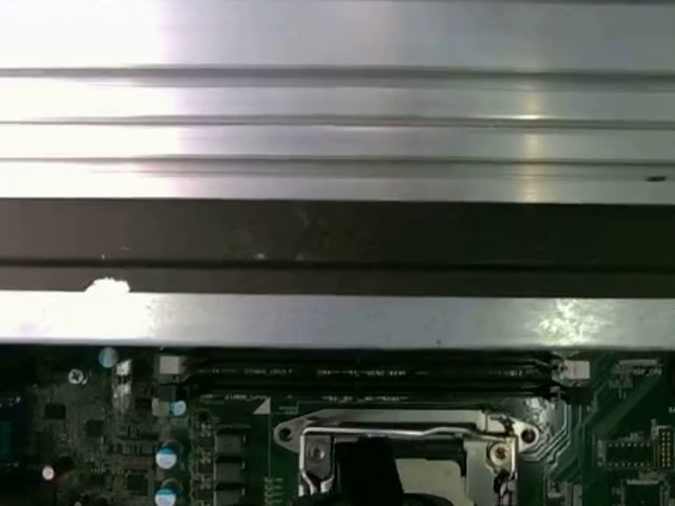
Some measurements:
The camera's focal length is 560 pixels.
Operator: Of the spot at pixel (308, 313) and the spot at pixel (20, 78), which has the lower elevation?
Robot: The spot at pixel (20, 78)
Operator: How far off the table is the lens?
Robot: Approximately 25.2 cm
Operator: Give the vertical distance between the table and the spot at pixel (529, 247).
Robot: Approximately 18.3 cm
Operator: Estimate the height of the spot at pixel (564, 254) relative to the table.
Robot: Approximately 18.3 cm
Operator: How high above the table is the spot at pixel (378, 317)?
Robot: Approximately 18.2 cm
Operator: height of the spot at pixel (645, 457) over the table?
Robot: Approximately 4.0 cm
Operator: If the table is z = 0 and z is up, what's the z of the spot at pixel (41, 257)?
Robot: Approximately 18.2 cm
